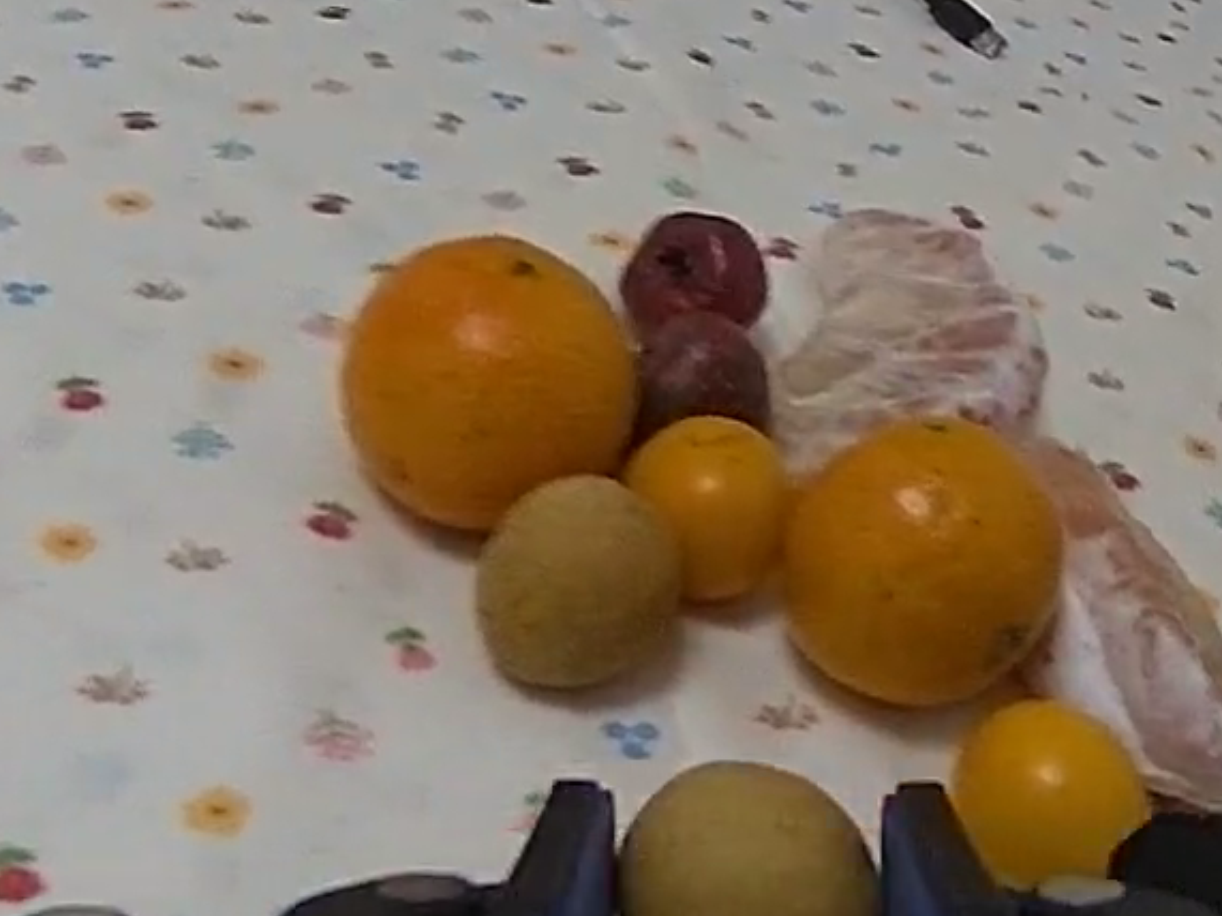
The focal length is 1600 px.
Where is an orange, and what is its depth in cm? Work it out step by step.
Location: (482, 379)
Edge pixels: (350, 438), (614, 315)
Apparent span = √((614 − 350)² + (438 − 315)²) = 291 px
Real span ≈ 4.0 cm
Distance from the camera = focal length × real span / apparent span = 1600 × 4.0 / 291 = 22.0 cm
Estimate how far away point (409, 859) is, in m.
0.178
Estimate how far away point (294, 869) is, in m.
0.172
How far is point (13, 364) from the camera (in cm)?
22.5
